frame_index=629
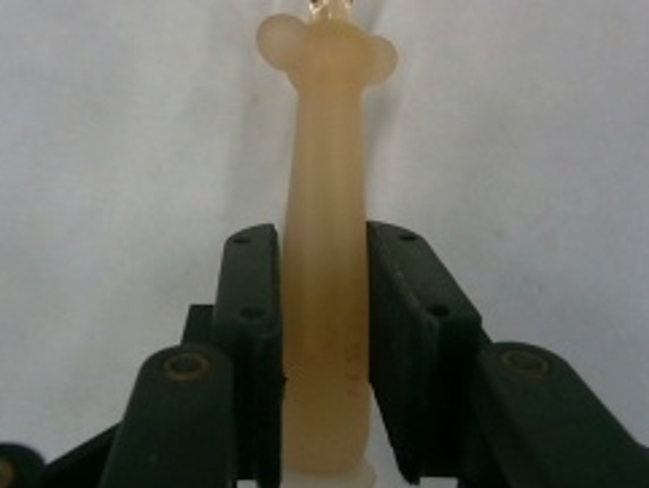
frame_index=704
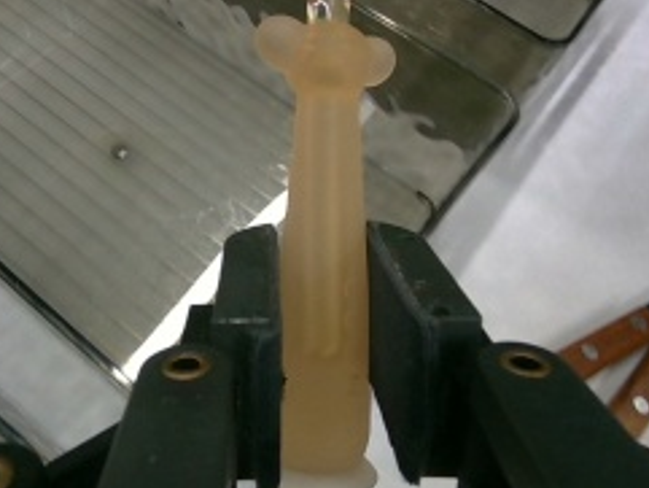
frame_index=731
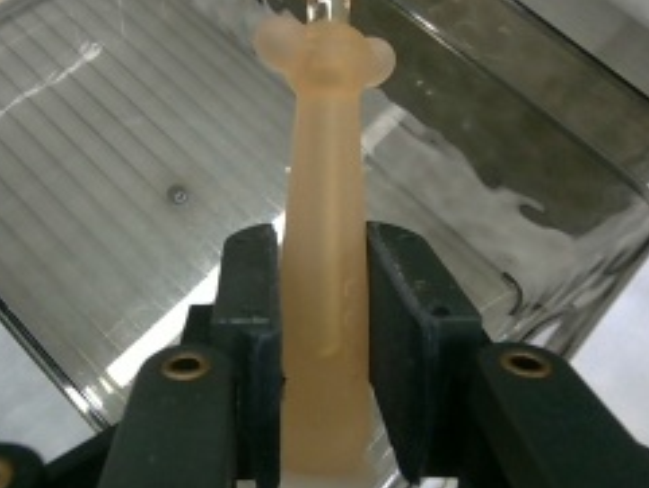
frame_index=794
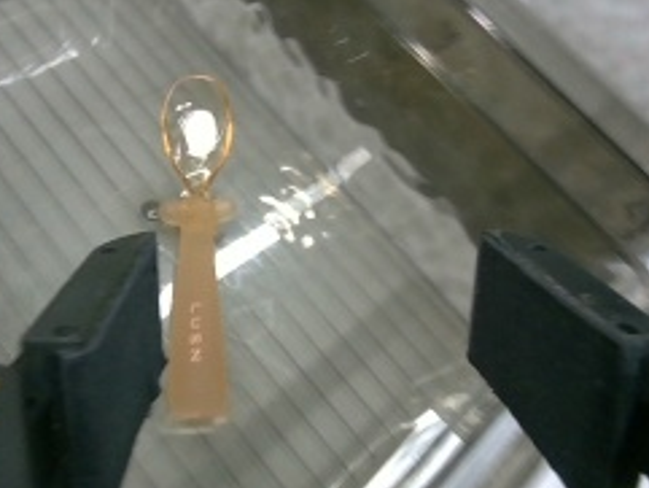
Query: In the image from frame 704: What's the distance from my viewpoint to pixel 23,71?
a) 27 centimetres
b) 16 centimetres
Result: a)
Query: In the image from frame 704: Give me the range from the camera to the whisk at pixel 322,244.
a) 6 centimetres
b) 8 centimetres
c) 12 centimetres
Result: b)
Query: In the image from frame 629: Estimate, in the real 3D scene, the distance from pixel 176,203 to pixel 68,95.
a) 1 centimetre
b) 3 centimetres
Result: b)
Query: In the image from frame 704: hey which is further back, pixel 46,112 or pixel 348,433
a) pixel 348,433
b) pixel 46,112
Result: b)
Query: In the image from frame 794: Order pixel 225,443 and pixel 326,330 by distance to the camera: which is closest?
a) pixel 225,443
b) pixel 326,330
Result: a)
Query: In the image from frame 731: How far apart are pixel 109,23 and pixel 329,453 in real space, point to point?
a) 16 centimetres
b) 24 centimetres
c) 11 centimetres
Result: b)
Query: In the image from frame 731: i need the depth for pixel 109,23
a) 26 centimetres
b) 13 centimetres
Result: a)
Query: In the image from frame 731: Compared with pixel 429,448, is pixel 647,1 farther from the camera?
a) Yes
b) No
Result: a)
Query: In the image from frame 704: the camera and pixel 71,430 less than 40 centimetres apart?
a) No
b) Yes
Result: b)
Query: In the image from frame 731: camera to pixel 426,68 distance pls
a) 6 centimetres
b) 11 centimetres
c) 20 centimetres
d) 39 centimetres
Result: c)
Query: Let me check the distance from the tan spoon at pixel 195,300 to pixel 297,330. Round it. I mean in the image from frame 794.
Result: 4 centimetres.
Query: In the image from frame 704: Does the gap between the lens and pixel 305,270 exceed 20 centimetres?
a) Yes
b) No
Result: b)
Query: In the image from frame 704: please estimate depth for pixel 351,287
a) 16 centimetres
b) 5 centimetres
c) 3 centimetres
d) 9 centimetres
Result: d)
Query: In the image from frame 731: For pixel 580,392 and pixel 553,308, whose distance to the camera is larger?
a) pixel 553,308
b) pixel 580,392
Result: a)
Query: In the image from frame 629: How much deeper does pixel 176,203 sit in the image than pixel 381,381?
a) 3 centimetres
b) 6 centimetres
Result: a)
